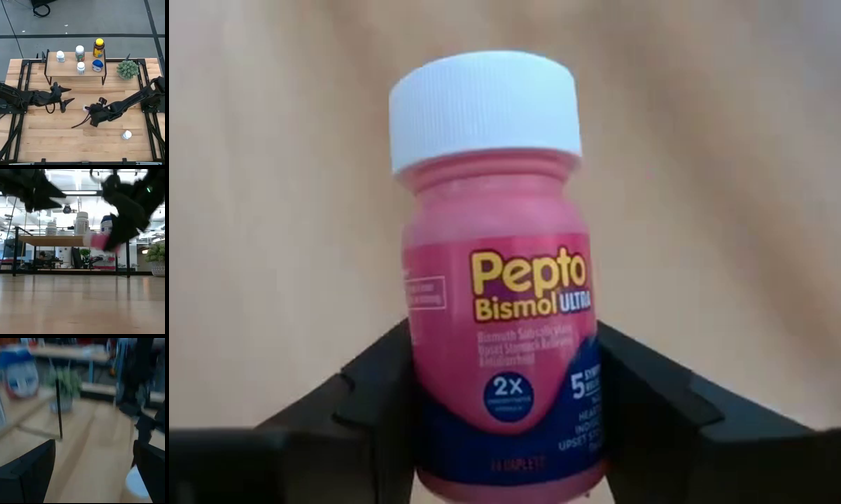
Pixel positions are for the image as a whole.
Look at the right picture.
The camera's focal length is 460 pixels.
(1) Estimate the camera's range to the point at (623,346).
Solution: 89 mm
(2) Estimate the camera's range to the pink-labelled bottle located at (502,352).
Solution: 74 mm
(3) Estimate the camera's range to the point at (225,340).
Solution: 151 mm
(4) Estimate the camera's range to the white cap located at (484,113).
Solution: 77 mm
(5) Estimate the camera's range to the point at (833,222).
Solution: 223 mm
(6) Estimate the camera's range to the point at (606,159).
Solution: 209 mm
